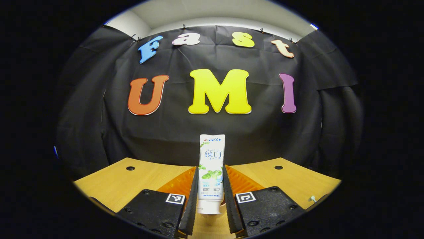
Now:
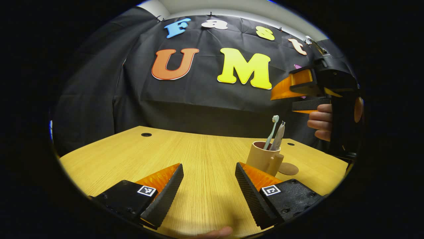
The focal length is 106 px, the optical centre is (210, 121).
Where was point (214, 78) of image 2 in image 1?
[185, 110]
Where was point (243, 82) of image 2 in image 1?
[216, 110]
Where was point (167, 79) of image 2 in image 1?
[142, 115]
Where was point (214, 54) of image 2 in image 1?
[184, 79]
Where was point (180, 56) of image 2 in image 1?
[151, 87]
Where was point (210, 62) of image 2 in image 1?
[181, 90]
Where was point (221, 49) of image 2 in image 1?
[191, 73]
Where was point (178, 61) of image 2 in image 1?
[150, 93]
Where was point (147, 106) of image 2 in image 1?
[130, 141]
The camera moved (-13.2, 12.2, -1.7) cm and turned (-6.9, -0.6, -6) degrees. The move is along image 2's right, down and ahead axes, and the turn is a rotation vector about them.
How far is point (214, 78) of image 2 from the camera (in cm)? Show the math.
Same point in image 1: (185, 110)
Lens distortion: too large to triangulate
Depth by eye ≈ 52.6 cm
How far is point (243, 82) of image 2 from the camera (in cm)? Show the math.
Same point in image 1: (216, 110)
Lens distortion: too large to triangulate
Depth by eye ≈ 52.3 cm
